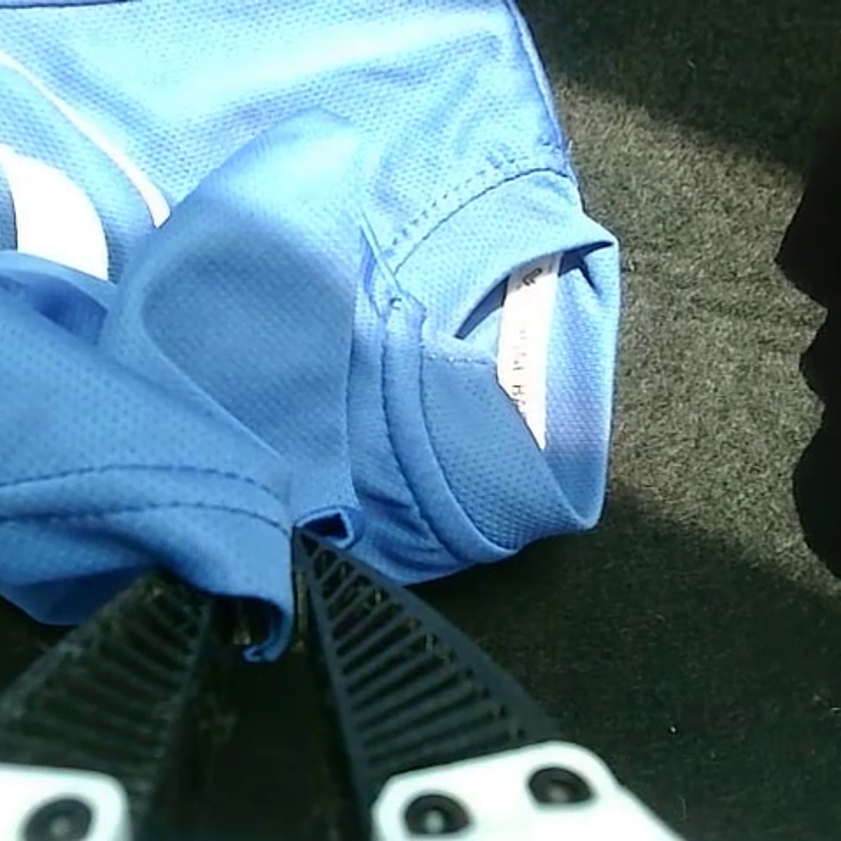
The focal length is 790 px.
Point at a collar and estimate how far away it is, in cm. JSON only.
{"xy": [522, 353], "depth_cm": 16.0}
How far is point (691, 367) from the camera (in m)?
0.193
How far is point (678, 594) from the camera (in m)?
0.197
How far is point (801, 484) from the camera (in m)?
0.196
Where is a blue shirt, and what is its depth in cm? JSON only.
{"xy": [186, 333], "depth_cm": 13.7}
